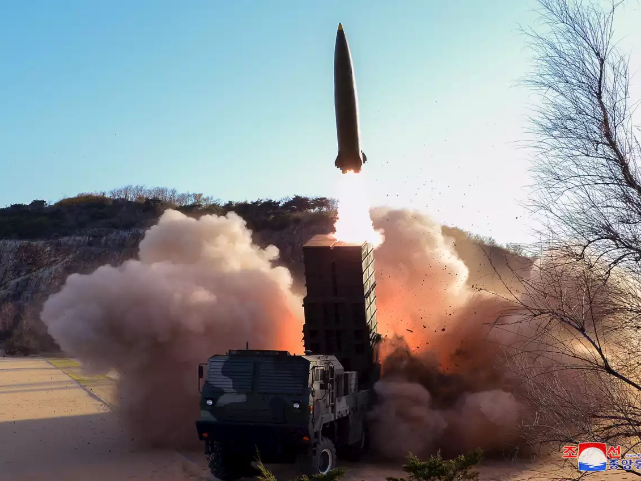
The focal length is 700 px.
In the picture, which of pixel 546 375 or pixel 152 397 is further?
pixel 152 397

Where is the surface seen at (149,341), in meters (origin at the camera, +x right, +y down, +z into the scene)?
(-4.01, 2.36, 16.30)

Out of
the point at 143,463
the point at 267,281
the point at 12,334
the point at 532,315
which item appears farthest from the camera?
the point at 12,334

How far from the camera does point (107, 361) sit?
16.4 meters

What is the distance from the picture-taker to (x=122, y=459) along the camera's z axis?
14.3 m

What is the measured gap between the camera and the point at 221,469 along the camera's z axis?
40.5 ft

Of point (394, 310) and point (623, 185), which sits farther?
point (394, 310)

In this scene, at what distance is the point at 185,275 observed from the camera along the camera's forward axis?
1787cm

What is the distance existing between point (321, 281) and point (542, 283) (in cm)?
827

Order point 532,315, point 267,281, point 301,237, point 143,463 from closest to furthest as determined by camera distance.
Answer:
point 532,315, point 143,463, point 267,281, point 301,237

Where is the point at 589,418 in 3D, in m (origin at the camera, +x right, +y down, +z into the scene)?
(2.36, 1.56, 6.17)

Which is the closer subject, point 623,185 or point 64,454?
point 623,185

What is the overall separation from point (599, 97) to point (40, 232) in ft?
227

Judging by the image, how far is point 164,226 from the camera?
20.0 metres

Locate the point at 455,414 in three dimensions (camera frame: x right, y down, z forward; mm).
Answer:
(2968, 3821, 15390)

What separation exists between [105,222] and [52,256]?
380 inches

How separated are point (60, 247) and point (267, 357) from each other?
182ft

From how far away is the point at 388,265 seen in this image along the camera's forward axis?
67.0 feet

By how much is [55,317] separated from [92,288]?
1.16 m

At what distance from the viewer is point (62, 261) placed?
6084 centimetres

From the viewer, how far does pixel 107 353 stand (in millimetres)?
16295

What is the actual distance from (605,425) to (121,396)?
12.7 meters

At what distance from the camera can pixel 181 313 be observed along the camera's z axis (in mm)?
16360
